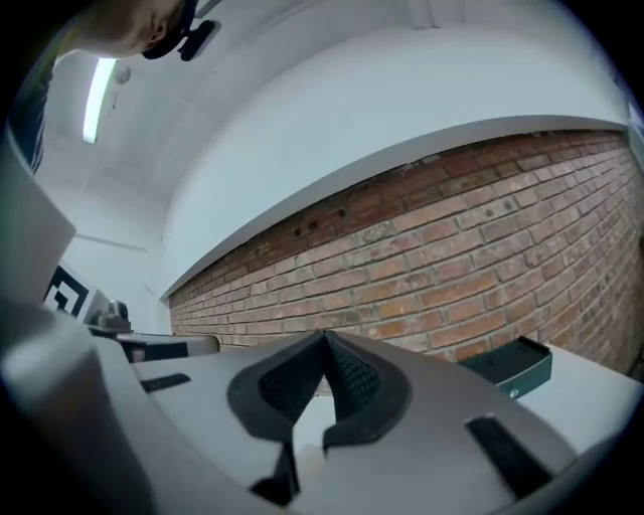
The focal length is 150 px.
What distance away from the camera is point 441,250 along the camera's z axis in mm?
374

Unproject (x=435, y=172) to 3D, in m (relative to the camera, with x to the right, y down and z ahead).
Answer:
(0.372, -0.284, 0.404)

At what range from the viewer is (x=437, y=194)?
397mm

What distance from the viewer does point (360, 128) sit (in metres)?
0.387

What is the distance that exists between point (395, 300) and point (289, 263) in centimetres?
41.6

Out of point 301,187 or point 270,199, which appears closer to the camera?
point 301,187

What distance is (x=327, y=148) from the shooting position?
42.8cm

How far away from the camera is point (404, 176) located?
45.2 centimetres

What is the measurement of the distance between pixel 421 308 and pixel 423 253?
0.511 ft

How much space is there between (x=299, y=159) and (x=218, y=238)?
1.701 ft

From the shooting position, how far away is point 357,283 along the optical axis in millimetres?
471

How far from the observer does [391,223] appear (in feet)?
1.486

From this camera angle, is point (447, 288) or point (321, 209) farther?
point (321, 209)

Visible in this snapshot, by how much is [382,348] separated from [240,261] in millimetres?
848

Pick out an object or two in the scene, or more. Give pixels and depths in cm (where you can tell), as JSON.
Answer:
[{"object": "brick wall", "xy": [453, 261], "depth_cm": 35.5}, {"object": "dark box", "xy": [507, 368]}]

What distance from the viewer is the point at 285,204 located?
507mm

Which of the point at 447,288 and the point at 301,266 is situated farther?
the point at 301,266

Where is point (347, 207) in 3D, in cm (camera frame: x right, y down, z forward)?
(8.5, -18.0, 53.2)
